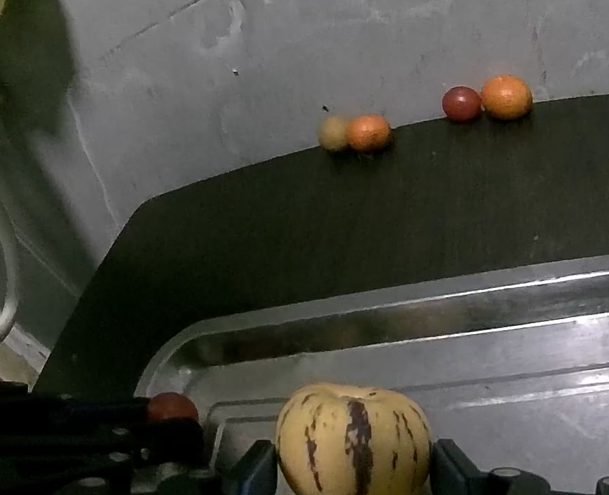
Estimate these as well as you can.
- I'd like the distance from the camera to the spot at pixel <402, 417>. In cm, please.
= 13.0
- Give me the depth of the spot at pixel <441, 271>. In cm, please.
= 23.4
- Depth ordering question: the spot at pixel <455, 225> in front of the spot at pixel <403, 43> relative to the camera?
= Yep
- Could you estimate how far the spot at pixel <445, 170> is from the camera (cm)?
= 28.9
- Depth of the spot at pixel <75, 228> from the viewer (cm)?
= 53.7
